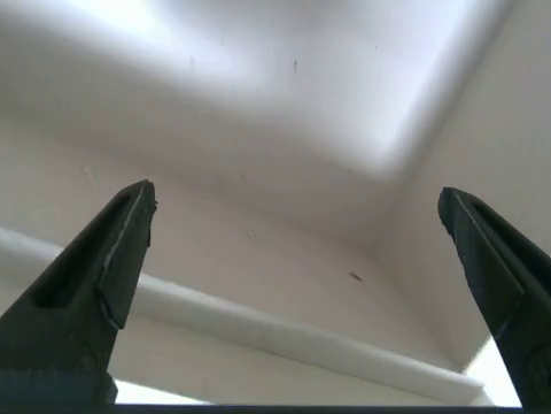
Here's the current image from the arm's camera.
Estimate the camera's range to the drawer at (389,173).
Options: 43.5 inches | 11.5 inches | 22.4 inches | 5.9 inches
11.5 inches
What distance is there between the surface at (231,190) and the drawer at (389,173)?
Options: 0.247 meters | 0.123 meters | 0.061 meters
0.123 meters
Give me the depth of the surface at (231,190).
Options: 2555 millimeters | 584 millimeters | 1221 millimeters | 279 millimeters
279 millimeters
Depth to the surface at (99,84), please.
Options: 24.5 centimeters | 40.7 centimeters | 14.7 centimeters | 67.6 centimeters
24.5 centimeters
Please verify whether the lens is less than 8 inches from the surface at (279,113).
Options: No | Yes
No
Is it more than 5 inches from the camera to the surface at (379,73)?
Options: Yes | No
Yes
